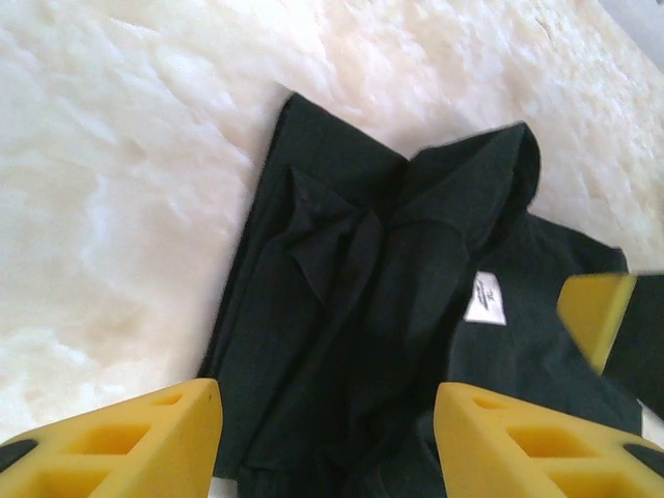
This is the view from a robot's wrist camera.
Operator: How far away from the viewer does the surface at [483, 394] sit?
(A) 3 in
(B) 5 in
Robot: A
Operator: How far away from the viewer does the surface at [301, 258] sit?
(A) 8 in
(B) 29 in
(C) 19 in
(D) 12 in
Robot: A
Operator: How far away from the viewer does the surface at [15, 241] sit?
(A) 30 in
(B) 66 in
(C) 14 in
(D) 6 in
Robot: D
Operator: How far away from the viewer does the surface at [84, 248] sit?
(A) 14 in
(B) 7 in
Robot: B
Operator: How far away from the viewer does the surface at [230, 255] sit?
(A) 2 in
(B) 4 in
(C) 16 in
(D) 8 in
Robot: D
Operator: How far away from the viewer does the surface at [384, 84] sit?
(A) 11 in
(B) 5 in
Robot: A
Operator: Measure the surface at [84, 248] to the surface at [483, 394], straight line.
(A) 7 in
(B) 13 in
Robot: A
